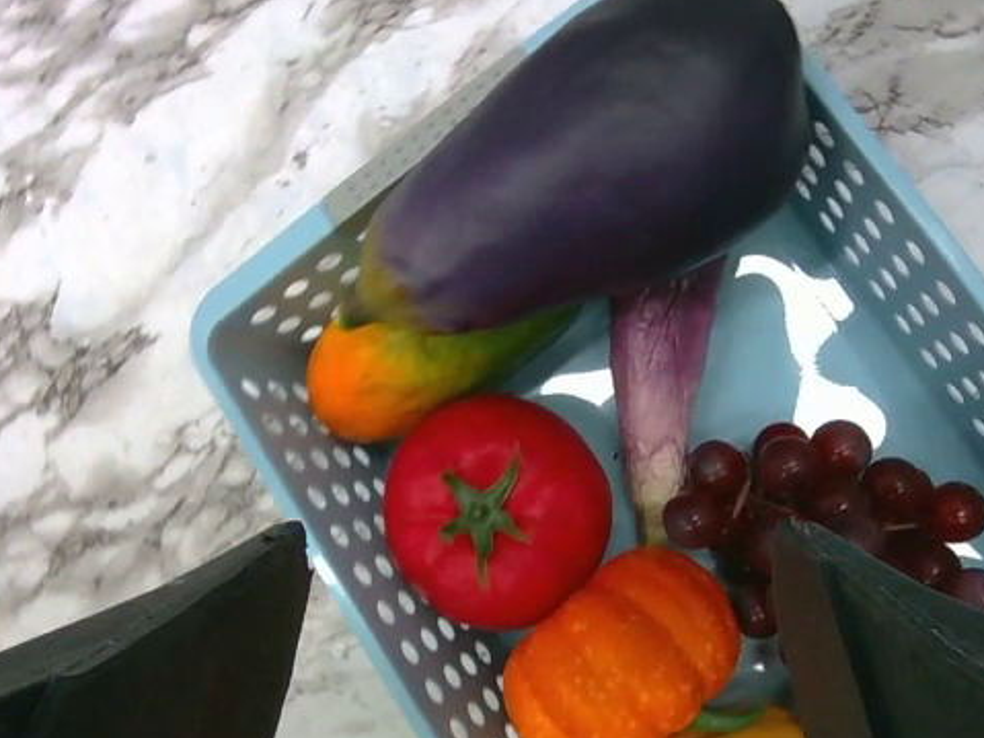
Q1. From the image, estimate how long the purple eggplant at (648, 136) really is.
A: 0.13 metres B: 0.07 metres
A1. A

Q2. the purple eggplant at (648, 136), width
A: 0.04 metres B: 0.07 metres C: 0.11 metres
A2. B

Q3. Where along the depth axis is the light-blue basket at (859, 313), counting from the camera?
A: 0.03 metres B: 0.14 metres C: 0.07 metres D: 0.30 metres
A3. D

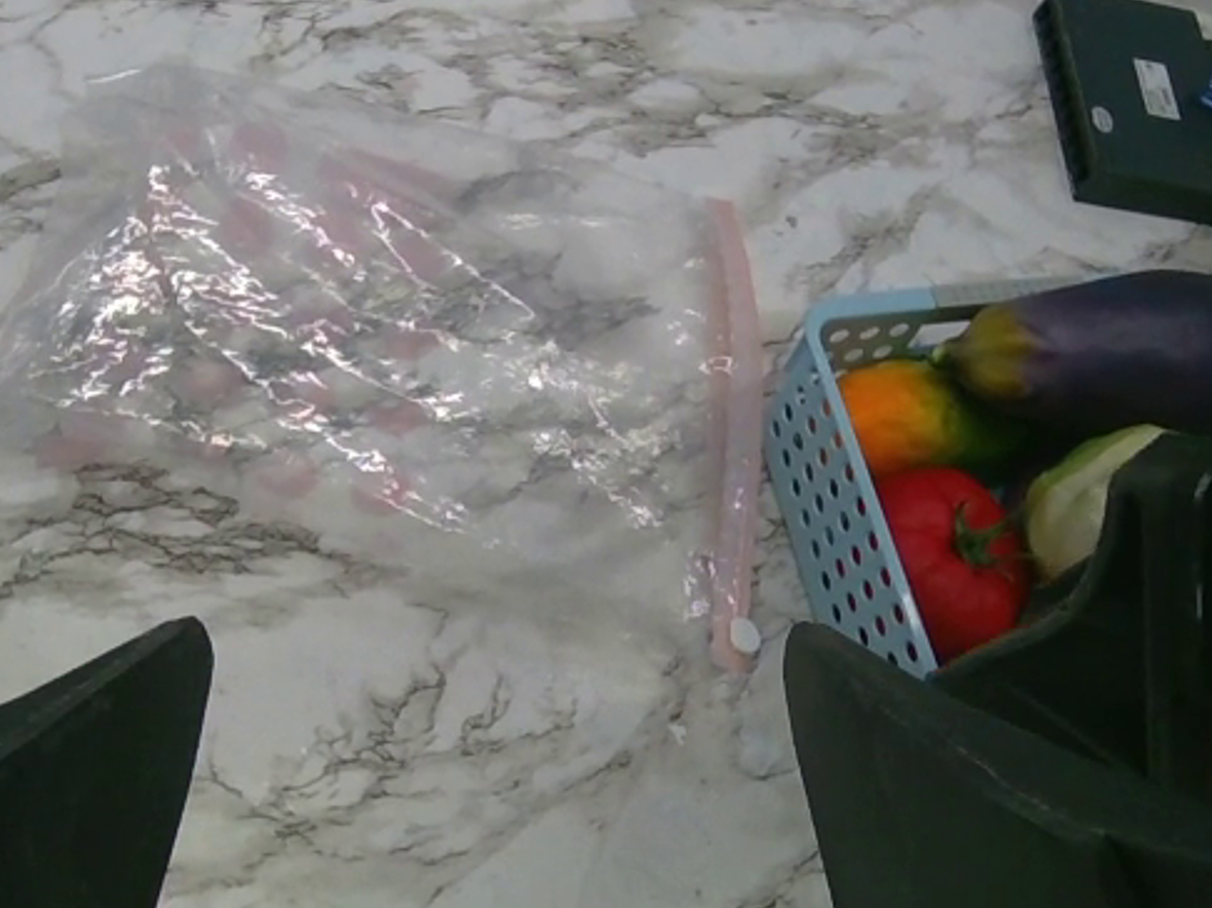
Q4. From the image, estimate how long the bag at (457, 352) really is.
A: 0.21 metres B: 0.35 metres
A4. B

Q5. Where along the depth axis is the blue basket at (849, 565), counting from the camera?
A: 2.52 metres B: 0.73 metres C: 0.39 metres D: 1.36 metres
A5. C

